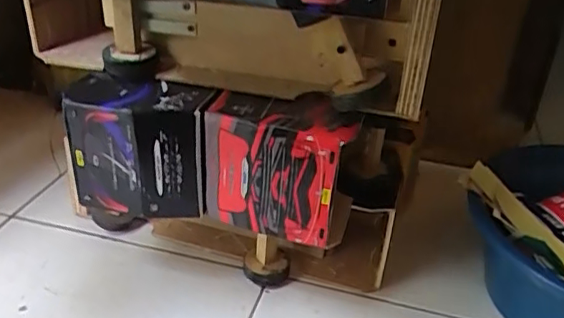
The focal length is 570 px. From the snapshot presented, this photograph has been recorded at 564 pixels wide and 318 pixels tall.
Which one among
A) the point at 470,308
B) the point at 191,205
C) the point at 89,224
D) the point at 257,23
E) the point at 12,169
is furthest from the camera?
the point at 12,169

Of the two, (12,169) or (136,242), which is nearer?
(136,242)

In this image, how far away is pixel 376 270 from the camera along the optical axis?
0.728 m

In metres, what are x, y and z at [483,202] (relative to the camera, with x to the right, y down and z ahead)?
(0.248, 0.053, 0.701)

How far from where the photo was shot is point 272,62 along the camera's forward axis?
0.597m

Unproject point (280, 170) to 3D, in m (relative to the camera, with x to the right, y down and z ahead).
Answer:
(-0.002, 0.012, 0.564)

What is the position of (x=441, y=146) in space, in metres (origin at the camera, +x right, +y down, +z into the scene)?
(0.269, -0.021, 0.961)

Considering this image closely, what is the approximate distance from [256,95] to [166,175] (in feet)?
0.418

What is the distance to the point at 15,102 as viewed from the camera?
116.4 cm

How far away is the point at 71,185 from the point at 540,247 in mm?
639

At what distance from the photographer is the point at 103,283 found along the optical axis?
0.717 m

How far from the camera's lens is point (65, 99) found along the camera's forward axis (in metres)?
0.580

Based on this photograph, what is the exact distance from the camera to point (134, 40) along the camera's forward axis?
61.4cm

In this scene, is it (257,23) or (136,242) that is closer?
(257,23)

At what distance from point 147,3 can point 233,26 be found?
0.306ft

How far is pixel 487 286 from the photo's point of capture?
2.365ft

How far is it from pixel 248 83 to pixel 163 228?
305mm

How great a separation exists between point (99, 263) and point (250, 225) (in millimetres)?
259

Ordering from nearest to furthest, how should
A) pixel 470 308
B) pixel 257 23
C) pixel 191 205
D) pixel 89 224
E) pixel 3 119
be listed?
pixel 257 23
pixel 191 205
pixel 470 308
pixel 89 224
pixel 3 119

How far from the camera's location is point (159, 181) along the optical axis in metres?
0.600

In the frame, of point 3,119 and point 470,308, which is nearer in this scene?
point 470,308

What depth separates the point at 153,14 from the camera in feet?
1.969

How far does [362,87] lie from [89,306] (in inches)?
16.53
